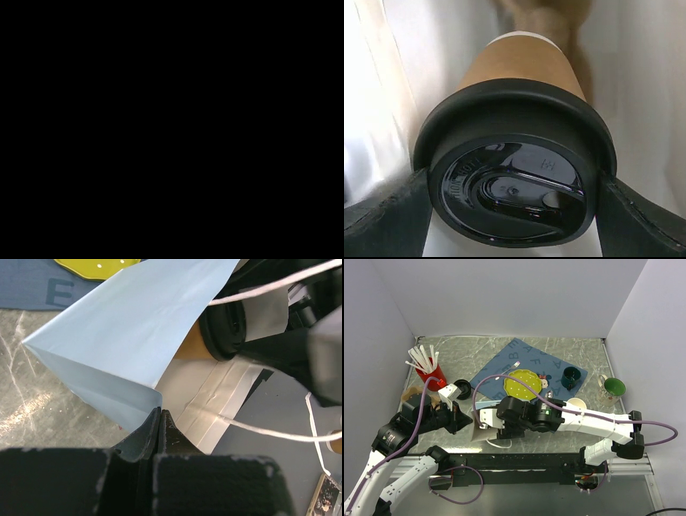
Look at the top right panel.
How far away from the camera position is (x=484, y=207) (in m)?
0.145

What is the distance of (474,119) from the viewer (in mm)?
128

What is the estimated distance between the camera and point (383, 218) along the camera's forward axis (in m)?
0.098

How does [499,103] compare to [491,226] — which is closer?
[499,103]

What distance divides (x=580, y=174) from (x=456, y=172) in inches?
1.88

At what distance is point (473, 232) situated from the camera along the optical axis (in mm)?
156

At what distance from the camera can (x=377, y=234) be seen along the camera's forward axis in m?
0.095

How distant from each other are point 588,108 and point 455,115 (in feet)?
0.170

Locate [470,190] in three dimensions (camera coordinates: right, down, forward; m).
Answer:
(-0.018, 0.025, 0.141)

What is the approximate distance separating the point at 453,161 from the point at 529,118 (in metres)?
0.033

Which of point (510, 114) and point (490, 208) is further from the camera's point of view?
point (490, 208)

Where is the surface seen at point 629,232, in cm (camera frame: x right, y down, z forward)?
(3.2, 3.0, 9.5)

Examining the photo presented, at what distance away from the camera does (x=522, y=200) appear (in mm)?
144

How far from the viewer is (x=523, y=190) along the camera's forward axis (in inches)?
5.51

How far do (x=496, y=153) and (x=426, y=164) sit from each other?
0.036m

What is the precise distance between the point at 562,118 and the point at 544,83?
0.050ft

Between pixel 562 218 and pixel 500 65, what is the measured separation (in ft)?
0.240

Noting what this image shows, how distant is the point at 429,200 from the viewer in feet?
0.469

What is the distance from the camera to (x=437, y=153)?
134 mm

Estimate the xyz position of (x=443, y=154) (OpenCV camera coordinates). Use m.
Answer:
(-0.027, 0.010, 0.129)
